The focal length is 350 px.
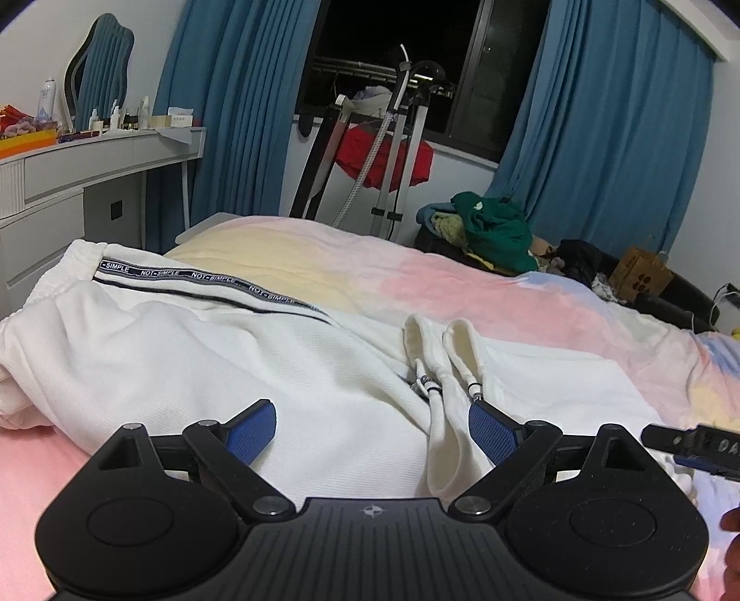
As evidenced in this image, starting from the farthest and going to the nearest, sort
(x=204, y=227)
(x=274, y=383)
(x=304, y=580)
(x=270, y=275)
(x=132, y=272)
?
(x=204, y=227), (x=270, y=275), (x=132, y=272), (x=274, y=383), (x=304, y=580)

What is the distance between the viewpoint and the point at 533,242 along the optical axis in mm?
1694

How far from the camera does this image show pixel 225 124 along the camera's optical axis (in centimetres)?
151.8

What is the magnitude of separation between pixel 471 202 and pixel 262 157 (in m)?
1.08

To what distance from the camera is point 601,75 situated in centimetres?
127.3

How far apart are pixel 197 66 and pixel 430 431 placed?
82.70 inches

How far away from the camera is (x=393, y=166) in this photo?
130.4 centimetres

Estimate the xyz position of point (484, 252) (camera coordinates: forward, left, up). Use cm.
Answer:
(135.2, -45.4, 27.8)

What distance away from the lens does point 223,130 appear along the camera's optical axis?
1533 mm

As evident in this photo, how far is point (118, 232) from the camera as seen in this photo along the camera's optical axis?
59.04 inches

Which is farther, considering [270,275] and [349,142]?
[349,142]

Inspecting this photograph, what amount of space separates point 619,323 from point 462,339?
53.8 centimetres

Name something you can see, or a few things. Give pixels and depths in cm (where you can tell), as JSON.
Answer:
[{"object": "pastel bedspread", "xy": [416, 278], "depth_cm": 52.6}, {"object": "grey dressing table", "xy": [79, 176]}, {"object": "cardboard box", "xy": [641, 275], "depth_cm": 160.3}, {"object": "garment steamer stand", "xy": [398, 139], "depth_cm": 122.3}]

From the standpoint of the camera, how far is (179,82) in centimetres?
138.3

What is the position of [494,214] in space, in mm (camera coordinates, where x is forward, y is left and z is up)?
(1475, -554, 482)

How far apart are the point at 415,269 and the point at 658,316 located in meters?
1.27

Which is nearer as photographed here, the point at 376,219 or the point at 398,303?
the point at 398,303

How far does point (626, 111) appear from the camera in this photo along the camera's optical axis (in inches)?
52.65
